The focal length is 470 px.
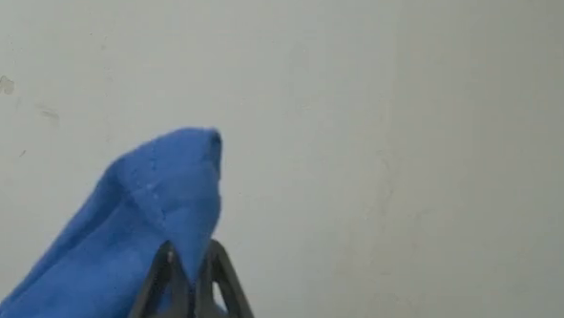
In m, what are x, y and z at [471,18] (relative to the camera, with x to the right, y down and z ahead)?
(0.121, -0.090, 0.348)

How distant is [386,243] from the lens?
38.1 cm

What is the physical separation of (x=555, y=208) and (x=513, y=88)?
0.307 feet

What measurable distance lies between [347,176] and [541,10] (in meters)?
0.16

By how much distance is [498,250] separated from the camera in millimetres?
377

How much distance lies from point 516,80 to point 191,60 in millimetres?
226

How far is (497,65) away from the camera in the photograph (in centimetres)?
35.2

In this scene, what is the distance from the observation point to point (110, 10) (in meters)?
0.36

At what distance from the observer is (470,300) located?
0.39 meters

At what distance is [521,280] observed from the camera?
381mm

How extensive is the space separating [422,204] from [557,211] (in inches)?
3.65

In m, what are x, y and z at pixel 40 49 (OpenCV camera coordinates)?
(-0.196, -0.091, 0.365)

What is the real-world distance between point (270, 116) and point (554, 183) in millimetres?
207

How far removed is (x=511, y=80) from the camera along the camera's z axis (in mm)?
354

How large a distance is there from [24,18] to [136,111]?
0.12 meters

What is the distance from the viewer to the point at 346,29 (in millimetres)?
352

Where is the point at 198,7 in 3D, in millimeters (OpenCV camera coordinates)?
(-63, -110, 354)

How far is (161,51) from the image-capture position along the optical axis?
14.19 inches
